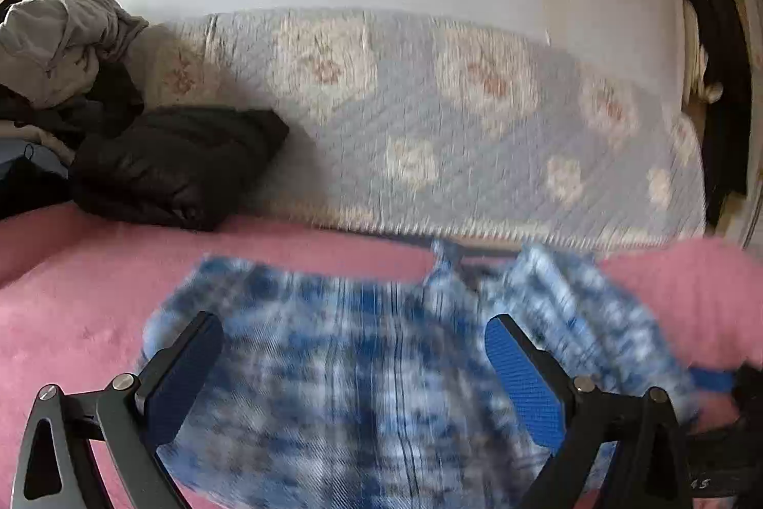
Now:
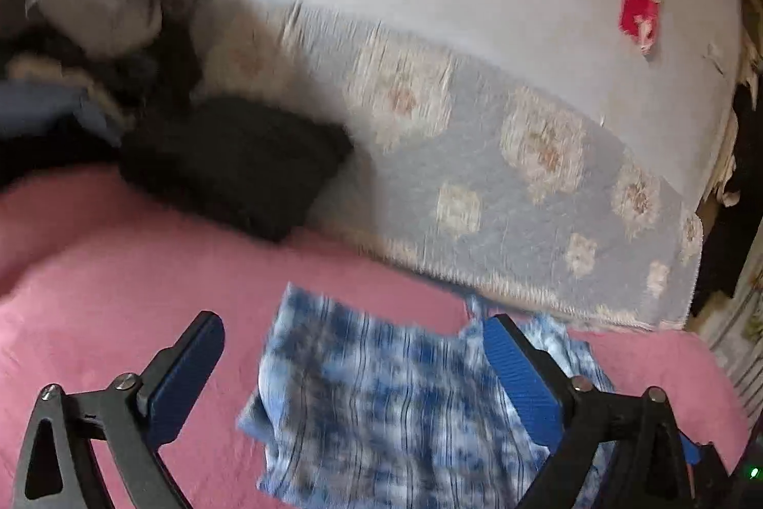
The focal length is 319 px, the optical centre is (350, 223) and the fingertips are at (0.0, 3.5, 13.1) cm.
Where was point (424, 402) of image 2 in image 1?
[357, 353]
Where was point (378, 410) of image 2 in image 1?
[293, 366]
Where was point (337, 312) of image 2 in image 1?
[257, 271]
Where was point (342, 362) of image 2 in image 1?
[251, 315]
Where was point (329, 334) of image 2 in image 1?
[241, 291]
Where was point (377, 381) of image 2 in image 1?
[292, 333]
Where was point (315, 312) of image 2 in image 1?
[227, 271]
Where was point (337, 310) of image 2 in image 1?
[257, 269]
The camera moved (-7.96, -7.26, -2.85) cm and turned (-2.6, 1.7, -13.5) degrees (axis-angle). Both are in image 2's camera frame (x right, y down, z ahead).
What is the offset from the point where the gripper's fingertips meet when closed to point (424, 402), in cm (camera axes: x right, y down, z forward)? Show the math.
In image 1: (357, 353)
Lens distortion: too large to triangulate
Depth ≈ 22.7 cm
Right of the camera ≈ 6.0 cm
Down from the camera ≈ 14.7 cm
Offset = (right, down, depth) - fingertips = (6.0, 14.7, 22.7) - (0.0, 3.5, 13.1) = (6.0, 11.2, 9.6) cm
Between the fingers? no
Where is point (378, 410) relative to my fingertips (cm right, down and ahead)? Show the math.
In image 1: (293, 366)
Lens distortion: too large to triangulate
Depth ≈ 21.2 cm
Right of the camera ≈ 2.1 cm
Down from the camera ≈ 14.2 cm
Offset = (right, down, depth) - fingertips = (2.1, 14.2, 21.2) - (0.0, 3.5, 13.1) = (2.1, 10.7, 8.1) cm
Between the fingers? no
